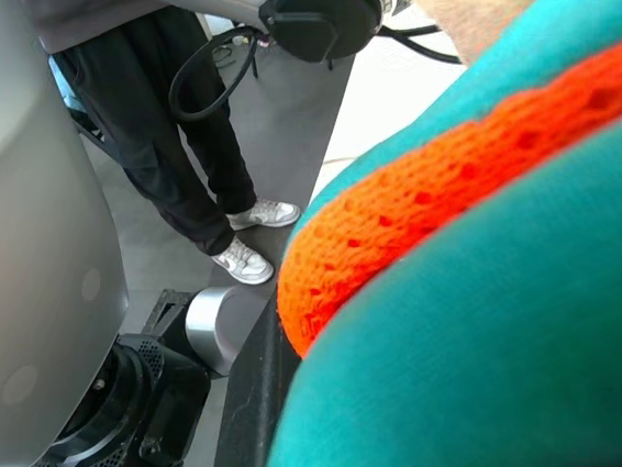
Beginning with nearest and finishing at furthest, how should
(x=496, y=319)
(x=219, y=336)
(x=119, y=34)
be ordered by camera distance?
(x=496, y=319)
(x=219, y=336)
(x=119, y=34)

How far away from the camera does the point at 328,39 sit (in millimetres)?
255

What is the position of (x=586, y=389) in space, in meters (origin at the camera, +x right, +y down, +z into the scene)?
(0.033, 0.019, 0.053)

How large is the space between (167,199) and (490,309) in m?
0.978

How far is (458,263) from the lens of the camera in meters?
0.055

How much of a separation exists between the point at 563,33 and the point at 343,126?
14.51 inches

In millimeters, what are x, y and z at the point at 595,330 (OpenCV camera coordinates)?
(34, 11, 52)

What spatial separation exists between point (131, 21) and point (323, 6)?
2.145 ft

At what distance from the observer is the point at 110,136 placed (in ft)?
2.796

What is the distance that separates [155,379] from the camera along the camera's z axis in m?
0.248

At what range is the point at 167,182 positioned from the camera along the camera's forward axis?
3.074ft

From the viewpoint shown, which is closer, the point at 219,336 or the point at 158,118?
the point at 219,336

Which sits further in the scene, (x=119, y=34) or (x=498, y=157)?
(x=119, y=34)

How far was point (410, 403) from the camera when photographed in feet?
0.181

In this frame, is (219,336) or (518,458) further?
(219,336)

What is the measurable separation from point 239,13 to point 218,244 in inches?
33.29

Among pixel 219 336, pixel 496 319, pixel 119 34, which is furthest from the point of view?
pixel 119 34

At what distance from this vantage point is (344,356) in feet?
0.194

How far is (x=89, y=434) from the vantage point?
0.716 ft

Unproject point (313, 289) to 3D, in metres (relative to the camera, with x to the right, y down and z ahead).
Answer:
(0.000, 0.008, 0.063)

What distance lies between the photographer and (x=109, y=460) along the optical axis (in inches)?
8.65

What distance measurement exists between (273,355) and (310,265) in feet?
0.061

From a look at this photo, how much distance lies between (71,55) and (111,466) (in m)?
0.738
